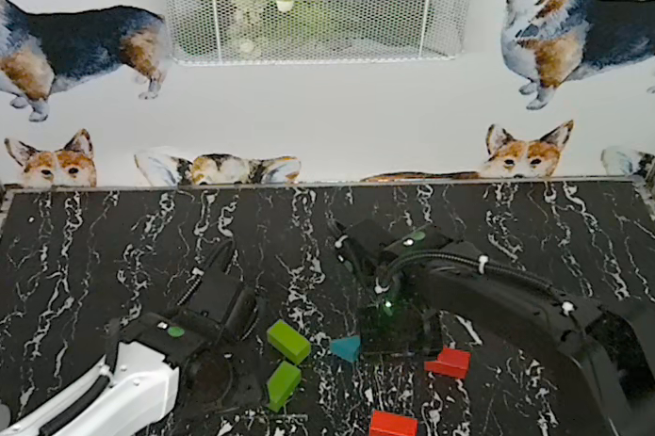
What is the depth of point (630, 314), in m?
0.572
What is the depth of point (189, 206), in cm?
122.5
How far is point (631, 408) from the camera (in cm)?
55.6
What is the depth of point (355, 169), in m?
1.274
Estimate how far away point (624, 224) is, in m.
1.189
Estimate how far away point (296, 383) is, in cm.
99.0
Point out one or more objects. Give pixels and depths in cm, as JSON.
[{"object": "red block", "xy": [387, 428], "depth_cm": 92.3}]
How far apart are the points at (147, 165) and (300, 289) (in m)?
0.383
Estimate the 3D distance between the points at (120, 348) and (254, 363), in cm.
22.9
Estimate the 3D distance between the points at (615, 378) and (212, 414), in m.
0.407
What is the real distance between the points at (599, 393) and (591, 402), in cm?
1.4
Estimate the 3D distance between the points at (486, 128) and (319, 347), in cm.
48.8
